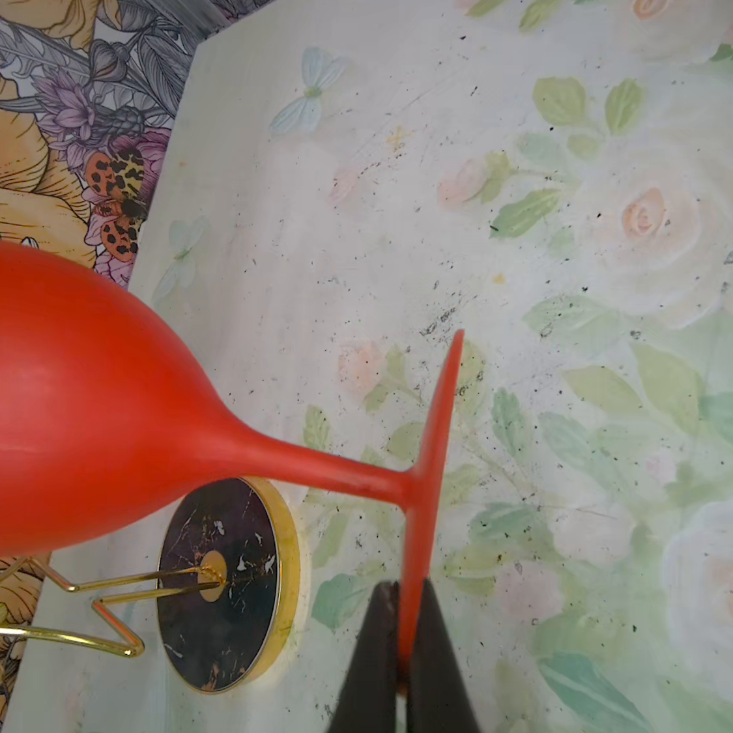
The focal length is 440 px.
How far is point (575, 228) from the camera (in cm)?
29.2
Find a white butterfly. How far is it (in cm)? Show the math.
Location: (322, 67)
Edge pixels: (291, 131), (328, 52)
Span in pixels = √((328 - 291)² + (131 - 52)²) = 87 px
Real span ≈ 9.1 cm
Depth = focal length × real span / span in pixels = 440 × 9.1 / 87 = 46.0 cm
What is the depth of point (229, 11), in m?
0.70
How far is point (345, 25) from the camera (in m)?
0.48
